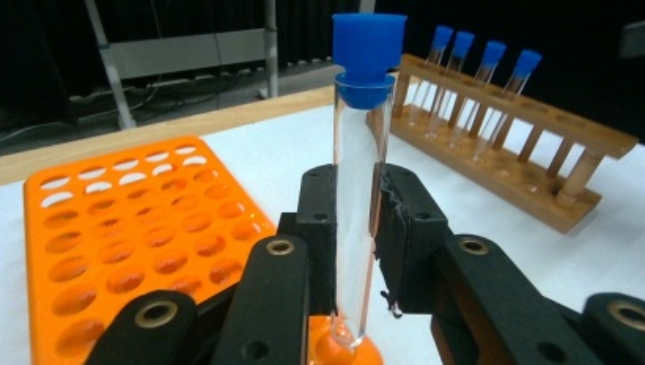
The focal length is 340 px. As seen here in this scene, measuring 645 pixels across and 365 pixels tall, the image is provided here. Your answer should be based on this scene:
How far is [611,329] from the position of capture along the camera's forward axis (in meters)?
0.051

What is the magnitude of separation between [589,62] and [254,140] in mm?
911

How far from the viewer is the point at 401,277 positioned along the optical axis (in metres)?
0.078

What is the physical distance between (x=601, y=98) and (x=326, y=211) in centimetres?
106.0

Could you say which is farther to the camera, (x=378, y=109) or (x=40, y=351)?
(x=40, y=351)

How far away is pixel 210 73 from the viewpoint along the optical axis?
7.059 ft

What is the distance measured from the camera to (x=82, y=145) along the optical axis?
39.7 cm

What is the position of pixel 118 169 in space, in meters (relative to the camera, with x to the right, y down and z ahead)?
(-0.155, -0.010, 0.259)

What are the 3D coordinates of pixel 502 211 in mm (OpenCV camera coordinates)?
(167, 27, 314)

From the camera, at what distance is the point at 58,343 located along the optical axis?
0.147 meters

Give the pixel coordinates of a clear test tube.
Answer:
(353, 175)

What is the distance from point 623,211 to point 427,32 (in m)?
1.111

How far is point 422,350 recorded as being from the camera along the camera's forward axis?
20.5 cm

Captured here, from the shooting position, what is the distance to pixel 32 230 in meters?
0.198

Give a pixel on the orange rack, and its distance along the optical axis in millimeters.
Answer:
[132, 230], 203 millimeters

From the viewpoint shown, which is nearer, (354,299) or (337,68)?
(354,299)

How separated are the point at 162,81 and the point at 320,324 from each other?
218.4 centimetres

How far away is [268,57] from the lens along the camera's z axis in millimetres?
1786

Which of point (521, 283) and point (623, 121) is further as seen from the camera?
point (623, 121)
